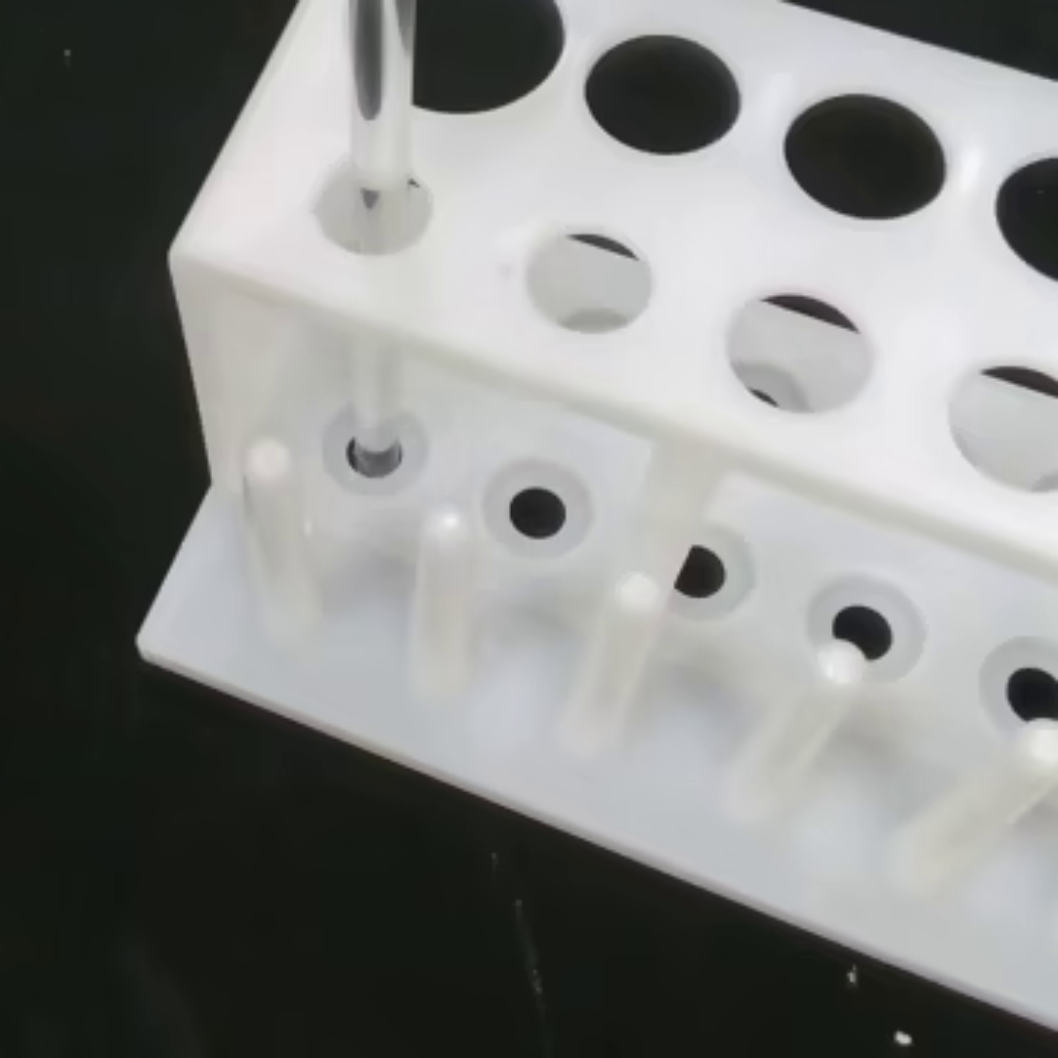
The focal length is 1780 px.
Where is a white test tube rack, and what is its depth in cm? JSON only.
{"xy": [930, 713], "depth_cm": 29.2}
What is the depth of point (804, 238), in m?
0.237
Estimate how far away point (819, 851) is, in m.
0.282
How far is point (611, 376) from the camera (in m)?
0.228
